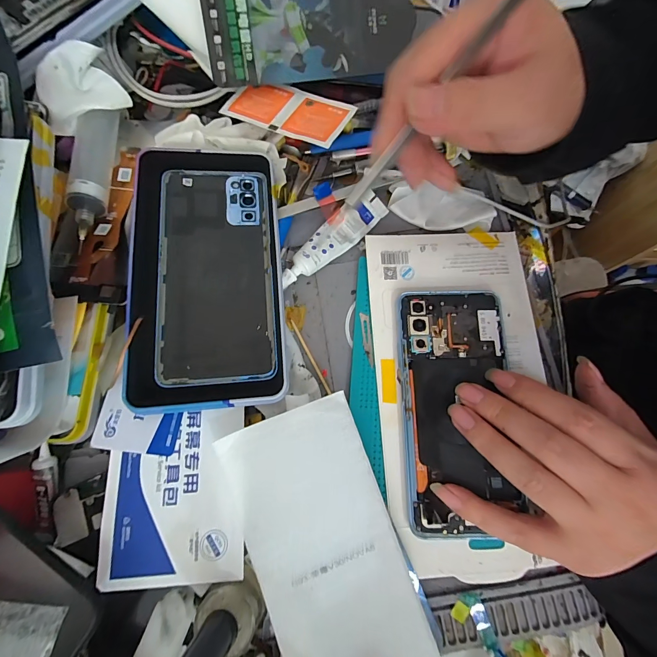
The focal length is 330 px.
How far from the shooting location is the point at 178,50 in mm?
275

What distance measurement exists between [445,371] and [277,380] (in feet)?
0.37

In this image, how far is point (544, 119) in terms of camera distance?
16.6 centimetres

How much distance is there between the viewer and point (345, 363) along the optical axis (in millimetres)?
244

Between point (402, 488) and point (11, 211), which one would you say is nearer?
point (11, 211)

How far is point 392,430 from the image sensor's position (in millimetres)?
225

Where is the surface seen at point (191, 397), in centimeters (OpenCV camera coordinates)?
(-8.4, 4.2, 20.2)

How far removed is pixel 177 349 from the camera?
210 mm

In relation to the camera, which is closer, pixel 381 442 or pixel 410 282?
pixel 381 442

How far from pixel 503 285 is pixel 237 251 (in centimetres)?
20.0

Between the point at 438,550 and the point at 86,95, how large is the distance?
403 millimetres

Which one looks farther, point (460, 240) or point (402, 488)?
point (460, 240)

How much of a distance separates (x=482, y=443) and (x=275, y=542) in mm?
136

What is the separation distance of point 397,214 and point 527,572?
0.26 meters

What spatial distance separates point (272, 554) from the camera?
19.3 cm

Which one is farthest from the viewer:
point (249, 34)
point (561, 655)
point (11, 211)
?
point (249, 34)

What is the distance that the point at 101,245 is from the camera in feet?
0.79

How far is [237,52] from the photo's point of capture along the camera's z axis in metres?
0.26

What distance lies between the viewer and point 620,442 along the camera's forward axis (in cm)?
17.7

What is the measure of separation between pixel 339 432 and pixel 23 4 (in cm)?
35.6

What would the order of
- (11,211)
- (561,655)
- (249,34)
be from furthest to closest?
(249,34) > (561,655) > (11,211)

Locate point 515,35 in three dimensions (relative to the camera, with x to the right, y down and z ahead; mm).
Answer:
(87, -136, 154)

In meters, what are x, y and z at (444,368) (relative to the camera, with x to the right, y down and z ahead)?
(0.080, 0.028, 0.228)
